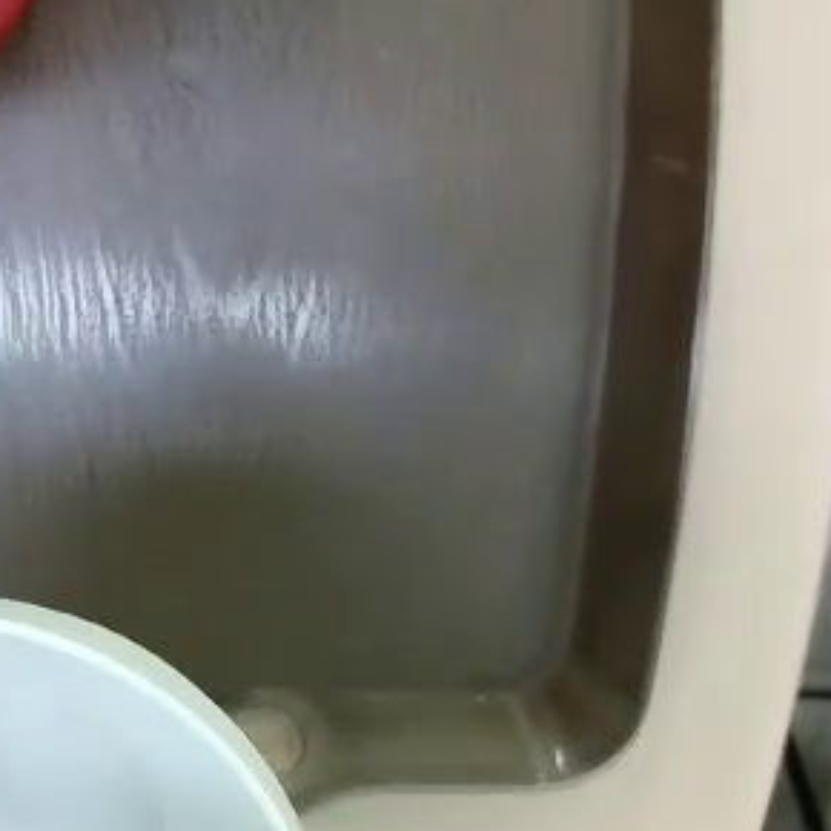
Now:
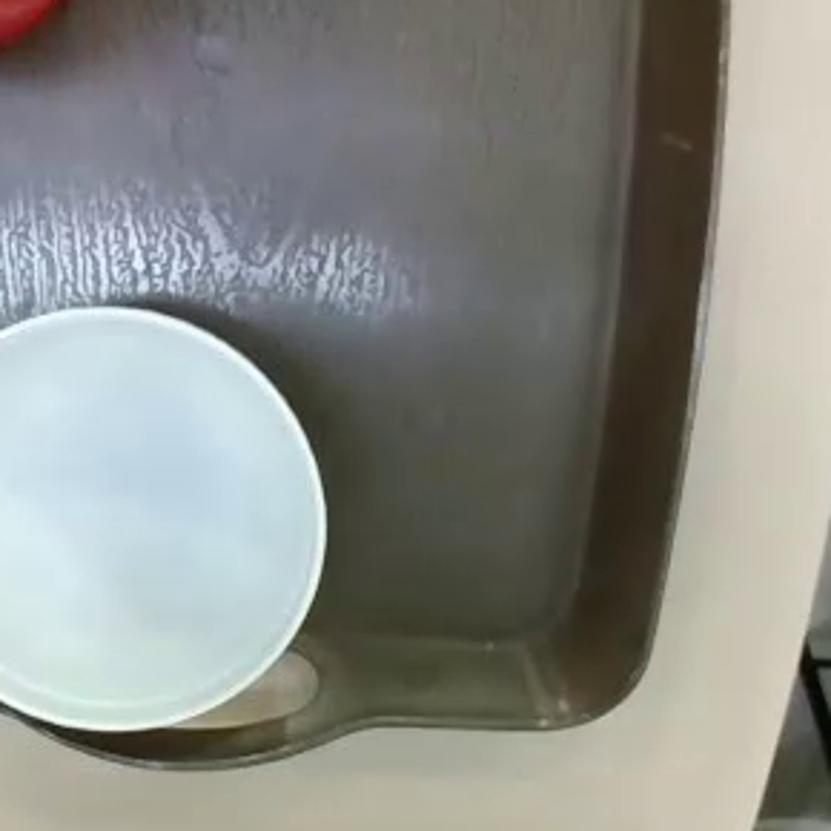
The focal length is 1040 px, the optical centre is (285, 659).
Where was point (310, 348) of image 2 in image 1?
[290, 388]
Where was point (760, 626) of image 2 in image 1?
[756, 665]
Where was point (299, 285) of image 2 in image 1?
[278, 320]
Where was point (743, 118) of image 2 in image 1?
[733, 142]
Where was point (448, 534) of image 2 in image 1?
[436, 580]
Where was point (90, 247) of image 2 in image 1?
[57, 281]
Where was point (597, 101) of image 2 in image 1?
[586, 125]
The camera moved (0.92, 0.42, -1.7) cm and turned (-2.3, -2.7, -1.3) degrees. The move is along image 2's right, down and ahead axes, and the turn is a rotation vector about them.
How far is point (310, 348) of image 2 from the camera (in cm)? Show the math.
Match in image 1: (290, 388)
Lens distortion: too large to triangulate
Estimated depth ≈ 29.3 cm
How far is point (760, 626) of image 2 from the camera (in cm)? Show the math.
Match in image 1: (756, 665)
Lens distortion: too large to triangulate
Estimated depth ≈ 33.4 cm
